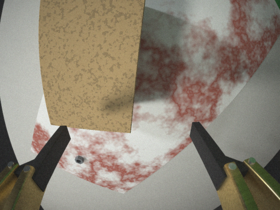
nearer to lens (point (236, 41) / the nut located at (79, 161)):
point (236, 41)
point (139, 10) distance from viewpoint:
9.1 cm
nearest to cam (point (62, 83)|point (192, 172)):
point (62, 83)
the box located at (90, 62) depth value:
10.9 cm
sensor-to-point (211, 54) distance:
17.1 cm
